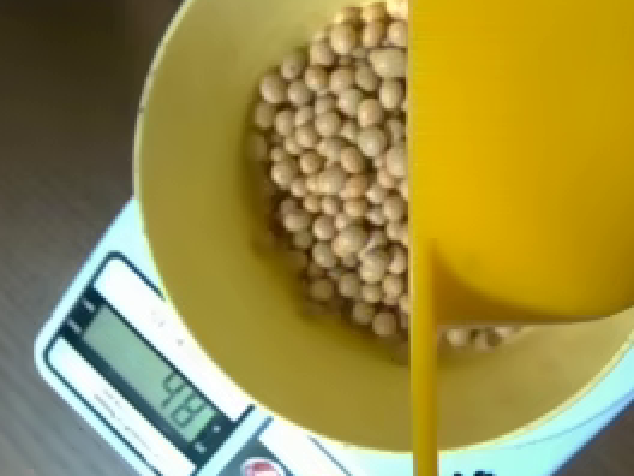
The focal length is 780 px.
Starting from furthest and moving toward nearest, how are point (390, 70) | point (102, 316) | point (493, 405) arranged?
point (102, 316), point (390, 70), point (493, 405)

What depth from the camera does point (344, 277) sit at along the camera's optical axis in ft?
0.67

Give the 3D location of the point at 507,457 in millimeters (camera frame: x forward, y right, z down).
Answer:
(221, 56, 65)

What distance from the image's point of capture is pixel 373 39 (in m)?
0.19

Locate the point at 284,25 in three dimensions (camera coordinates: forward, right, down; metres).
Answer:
(0.192, -0.007, -0.051)

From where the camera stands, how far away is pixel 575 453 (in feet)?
0.78

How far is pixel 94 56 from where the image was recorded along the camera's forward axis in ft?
0.90

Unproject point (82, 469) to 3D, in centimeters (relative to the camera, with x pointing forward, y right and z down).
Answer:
(29.8, -8.6, 8.7)

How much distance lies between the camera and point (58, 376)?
27.8cm

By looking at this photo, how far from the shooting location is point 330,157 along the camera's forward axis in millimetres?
199

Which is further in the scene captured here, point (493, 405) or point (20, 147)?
point (20, 147)

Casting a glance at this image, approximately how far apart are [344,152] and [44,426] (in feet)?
0.58

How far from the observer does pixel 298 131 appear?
20.0 centimetres

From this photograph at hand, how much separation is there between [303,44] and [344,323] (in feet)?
0.24

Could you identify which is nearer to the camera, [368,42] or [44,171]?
[368,42]

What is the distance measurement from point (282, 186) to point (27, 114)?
0.13 m

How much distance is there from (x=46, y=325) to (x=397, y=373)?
0.14 m

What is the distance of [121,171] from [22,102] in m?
0.04

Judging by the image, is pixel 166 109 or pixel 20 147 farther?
pixel 20 147

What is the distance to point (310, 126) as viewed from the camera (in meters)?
0.20

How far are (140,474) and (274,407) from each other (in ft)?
0.44

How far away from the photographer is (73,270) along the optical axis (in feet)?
0.95

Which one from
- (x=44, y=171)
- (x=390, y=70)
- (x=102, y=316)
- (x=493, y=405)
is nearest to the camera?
(x=493, y=405)
